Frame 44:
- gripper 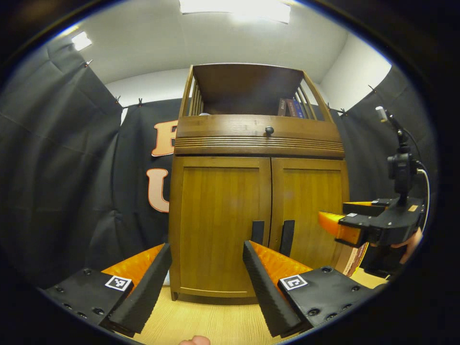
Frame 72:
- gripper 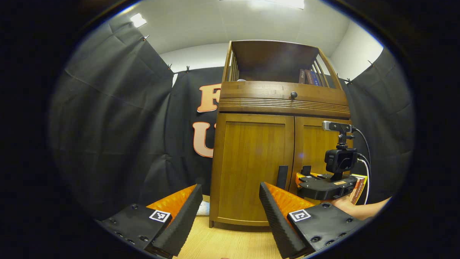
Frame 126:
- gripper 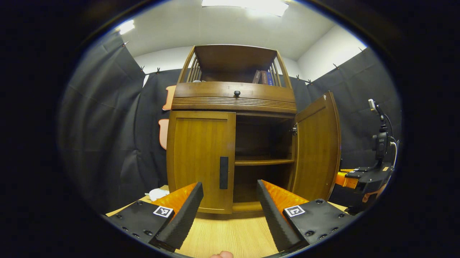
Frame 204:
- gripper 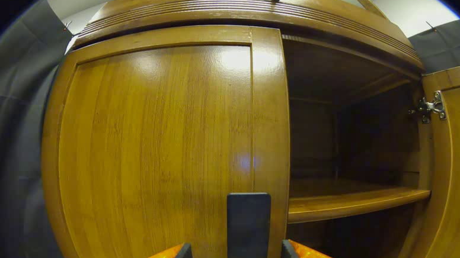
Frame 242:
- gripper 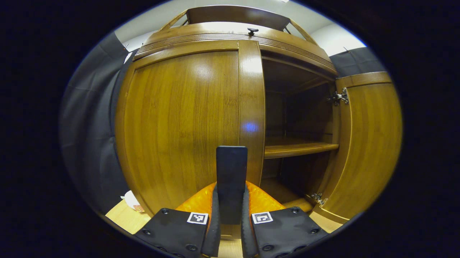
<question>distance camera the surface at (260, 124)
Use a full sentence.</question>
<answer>In camera coordinates, the surface at (260, 124) has a depth of 15.8 centimeters.</answer>
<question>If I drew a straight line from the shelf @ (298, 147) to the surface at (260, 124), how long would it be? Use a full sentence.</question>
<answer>The distance separating the shelf @ (298, 147) and the surface at (260, 124) is roughly 14.6 centimeters.</answer>
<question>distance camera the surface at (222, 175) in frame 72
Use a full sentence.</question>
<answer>The surface at (222, 175) in frame 72 has a depth from the camera of 42.0 centimeters.</answer>
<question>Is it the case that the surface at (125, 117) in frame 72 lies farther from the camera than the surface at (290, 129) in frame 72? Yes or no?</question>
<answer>Yes.</answer>
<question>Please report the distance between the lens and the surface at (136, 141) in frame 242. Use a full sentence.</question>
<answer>Relative to the camera, the surface at (136, 141) in frame 242 sits at a depth of 17.4 centimeters.</answer>
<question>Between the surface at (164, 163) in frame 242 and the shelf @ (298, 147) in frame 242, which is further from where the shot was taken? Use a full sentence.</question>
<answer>Ranking the shelf @ (298, 147) in frame 242 and the surface at (164, 163) in frame 242 by depth, the farther comes out as the shelf @ (298, 147) in frame 242.</answer>
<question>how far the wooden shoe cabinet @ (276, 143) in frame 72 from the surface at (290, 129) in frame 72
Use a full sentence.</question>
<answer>The estimated distance from the surface at (290, 129) in frame 72 to the wooden shoe cabinet @ (276, 143) in frame 72 is 7.7 centimeters.</answer>
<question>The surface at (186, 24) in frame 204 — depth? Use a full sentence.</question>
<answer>Seen from the camera, the surface at (186, 24) in frame 204 lies at a depth of 19.9 centimeters.</answer>
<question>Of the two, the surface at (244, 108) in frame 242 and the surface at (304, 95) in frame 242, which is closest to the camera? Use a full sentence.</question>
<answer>Comparing the surface at (244, 108) in frame 242 and the surface at (304, 95) in frame 242, the smaller distance from the camera belongs to the surface at (244, 108) in frame 242.</answer>
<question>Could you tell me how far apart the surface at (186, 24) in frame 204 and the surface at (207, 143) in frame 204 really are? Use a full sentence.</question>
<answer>The actual distance between the surface at (186, 24) in frame 204 and the surface at (207, 143) in frame 204 is close to 17.2 centimeters.</answer>
